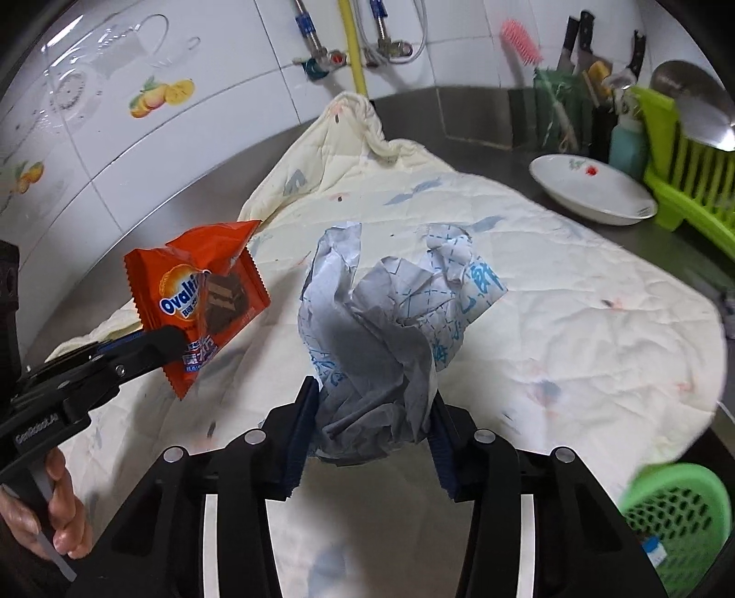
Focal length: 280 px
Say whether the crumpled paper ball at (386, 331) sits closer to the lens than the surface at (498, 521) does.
no
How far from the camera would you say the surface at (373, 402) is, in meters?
approx. 0.090 meters
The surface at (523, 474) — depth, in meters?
approx. 0.062 meters
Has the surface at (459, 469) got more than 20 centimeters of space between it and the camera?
no
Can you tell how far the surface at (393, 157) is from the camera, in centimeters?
approx. 39.2 centimeters
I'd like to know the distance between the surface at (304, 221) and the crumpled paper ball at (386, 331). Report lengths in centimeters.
approx. 30.8 centimeters
